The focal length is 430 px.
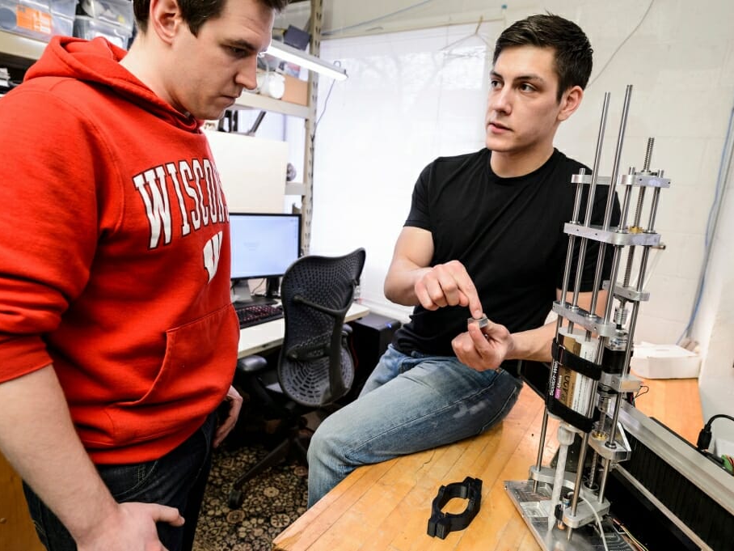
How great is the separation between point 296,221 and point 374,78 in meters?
1.15

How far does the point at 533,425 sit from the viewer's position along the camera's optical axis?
1.21 m

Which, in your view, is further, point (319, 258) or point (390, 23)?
point (390, 23)

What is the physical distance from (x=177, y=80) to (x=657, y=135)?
85.5 inches

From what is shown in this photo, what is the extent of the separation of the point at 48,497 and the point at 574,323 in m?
0.84

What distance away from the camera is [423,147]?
279 cm

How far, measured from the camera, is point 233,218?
2.35 m

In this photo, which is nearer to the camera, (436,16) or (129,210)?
(129,210)

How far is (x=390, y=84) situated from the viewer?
2.88m

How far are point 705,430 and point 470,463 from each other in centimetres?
57

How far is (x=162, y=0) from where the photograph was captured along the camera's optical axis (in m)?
0.66

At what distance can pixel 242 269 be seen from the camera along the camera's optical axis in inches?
96.5

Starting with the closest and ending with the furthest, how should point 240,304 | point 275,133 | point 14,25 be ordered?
point 14,25
point 240,304
point 275,133

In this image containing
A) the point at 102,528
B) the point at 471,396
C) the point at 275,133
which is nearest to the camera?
the point at 102,528

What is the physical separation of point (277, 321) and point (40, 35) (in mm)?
1495

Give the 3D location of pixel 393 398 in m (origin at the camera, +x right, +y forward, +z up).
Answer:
(0.06, 1.07, -0.30)

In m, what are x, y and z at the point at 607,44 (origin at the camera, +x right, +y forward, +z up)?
(1.19, 2.14, 1.14)

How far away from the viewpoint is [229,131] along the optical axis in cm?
276

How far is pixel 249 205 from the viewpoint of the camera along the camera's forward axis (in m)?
2.63

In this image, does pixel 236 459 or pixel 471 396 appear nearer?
pixel 471 396

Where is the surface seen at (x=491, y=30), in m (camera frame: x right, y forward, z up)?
(0.71, 2.48, 1.40)

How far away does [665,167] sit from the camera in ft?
6.71

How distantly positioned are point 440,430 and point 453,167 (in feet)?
2.67
